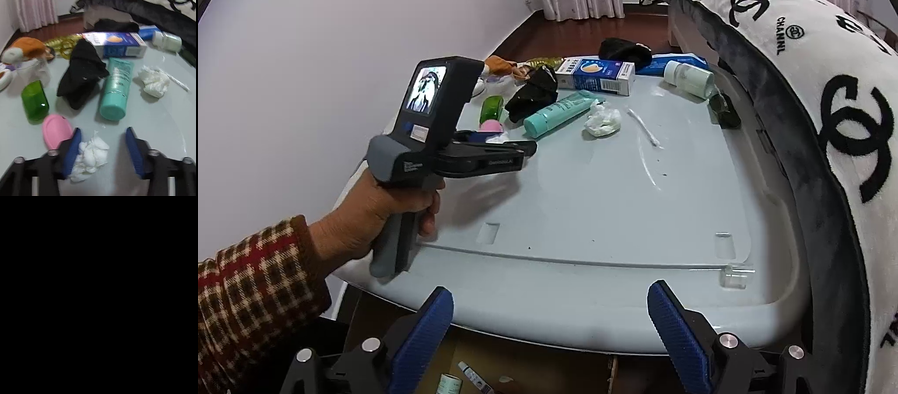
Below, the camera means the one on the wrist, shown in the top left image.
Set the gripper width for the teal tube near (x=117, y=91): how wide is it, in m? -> 0.030 metres
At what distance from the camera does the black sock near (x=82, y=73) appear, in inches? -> 4.9 inches
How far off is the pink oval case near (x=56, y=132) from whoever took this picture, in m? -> 0.116 metres
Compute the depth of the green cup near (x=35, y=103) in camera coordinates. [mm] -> 121 millimetres
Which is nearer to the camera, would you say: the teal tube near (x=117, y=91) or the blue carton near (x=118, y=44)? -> the teal tube
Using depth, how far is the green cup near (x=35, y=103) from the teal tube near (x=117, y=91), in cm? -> 9.5 centimetres
